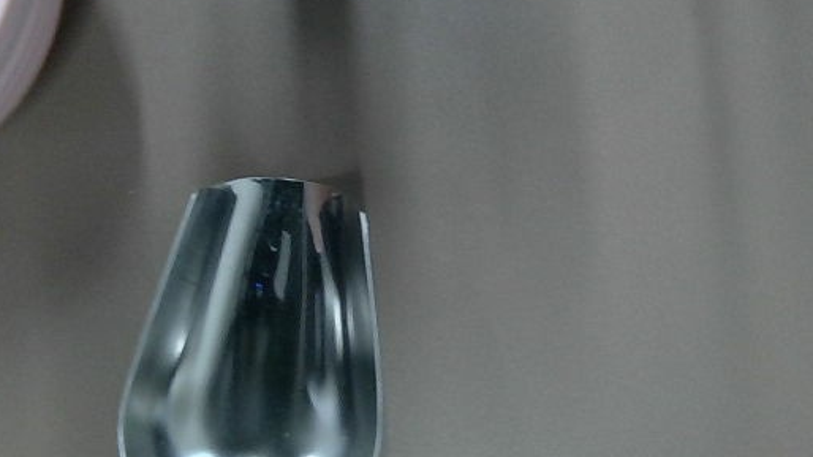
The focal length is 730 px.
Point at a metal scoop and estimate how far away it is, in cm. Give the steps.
Pixel: (249, 437)
Edge pixels: (121, 419), (378, 419)
Apparent span = 378 − 121 = 257 px
Real span ≈ 9.8 cm
Distance from the camera = focal length × real span ÷ apparent span = 730 × 9.8 ÷ 257 = 27.8 cm
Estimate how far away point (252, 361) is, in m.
0.277
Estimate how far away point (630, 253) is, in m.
0.303
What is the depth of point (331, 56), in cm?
30.5
